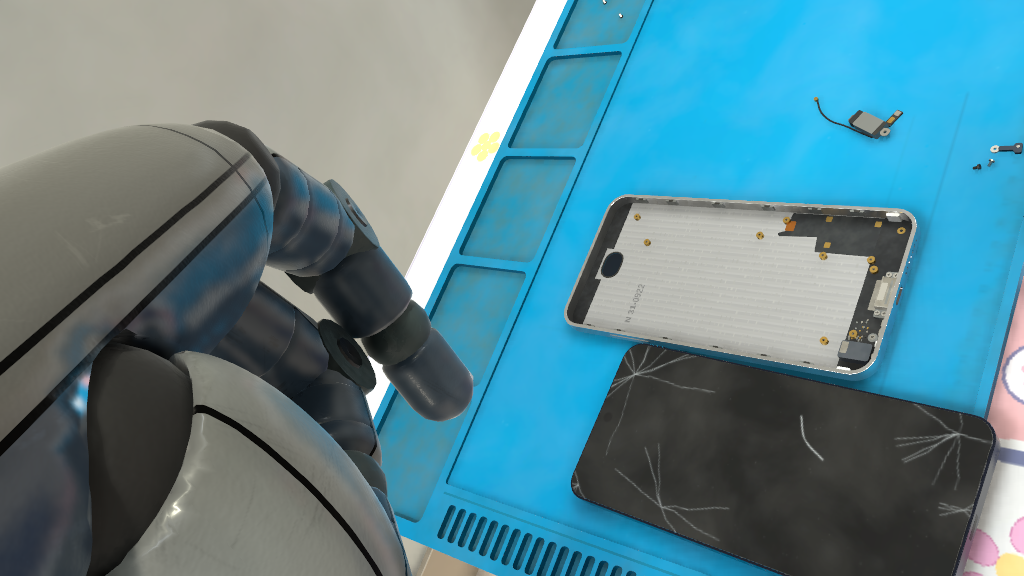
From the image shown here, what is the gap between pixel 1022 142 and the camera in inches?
14.90

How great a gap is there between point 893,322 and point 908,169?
74 millimetres

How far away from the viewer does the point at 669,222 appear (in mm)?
463

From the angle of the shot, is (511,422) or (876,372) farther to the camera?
(511,422)

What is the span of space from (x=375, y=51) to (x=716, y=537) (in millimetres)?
790

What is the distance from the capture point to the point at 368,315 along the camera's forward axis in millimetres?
173

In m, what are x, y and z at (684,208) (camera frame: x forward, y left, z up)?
(0.462, -0.086, 0.040)

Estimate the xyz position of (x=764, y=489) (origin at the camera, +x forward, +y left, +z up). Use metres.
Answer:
(0.360, -0.098, -0.078)

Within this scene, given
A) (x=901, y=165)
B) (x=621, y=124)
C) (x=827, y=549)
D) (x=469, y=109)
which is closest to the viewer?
(x=827, y=549)

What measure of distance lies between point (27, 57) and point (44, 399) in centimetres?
80.7

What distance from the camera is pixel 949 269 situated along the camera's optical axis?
0.370 metres

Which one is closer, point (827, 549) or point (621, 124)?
point (827, 549)

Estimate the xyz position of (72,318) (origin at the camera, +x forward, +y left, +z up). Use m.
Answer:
(0.077, 0.037, -0.003)

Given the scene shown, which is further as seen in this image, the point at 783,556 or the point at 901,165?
the point at 901,165

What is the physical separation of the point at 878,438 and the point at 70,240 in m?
0.320

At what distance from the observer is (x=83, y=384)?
7.5 centimetres

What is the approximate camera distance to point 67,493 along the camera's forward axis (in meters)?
0.069

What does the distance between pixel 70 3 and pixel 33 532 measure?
0.835 metres

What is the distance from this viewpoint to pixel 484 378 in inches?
18.98

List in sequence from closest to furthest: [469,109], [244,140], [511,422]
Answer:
[244,140] < [511,422] < [469,109]

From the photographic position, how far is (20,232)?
0.081 meters

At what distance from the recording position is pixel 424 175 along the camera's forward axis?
1100 mm

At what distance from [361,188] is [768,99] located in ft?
2.096
